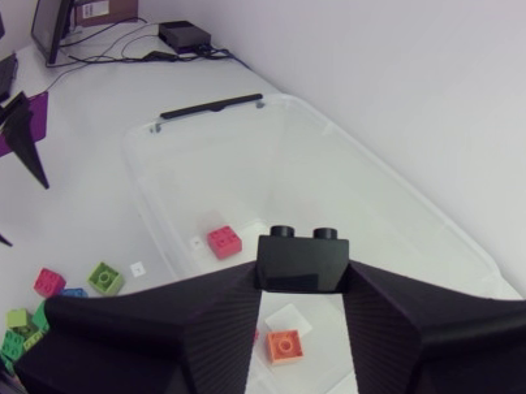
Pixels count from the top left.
How wide does the hand have to open to take the black brick? [mm] Number only.
Answer:
19
How long is the black brick, as best you can tell? [mm] Number only.
Answer:
31
Camera-to-black brick range? [mm] Number only.
Answer:
99
